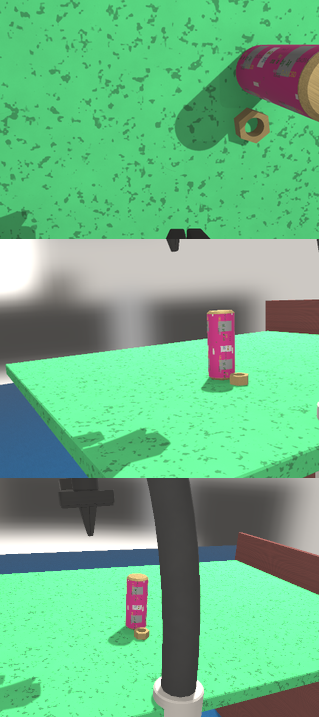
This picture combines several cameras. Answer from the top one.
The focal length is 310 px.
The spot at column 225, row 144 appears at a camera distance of 34.9 centimetres.
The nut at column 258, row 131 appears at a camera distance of 33.9 centimetres.
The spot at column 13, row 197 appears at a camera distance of 34.1 centimetres.
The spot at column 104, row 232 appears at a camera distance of 36.1 centimetres.
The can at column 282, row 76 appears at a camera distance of 22.5 centimetres.
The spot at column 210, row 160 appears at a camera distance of 35.2 centimetres.
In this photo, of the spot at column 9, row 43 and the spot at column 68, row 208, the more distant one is the spot at column 68, row 208.
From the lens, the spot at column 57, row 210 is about 34.9 centimetres away.
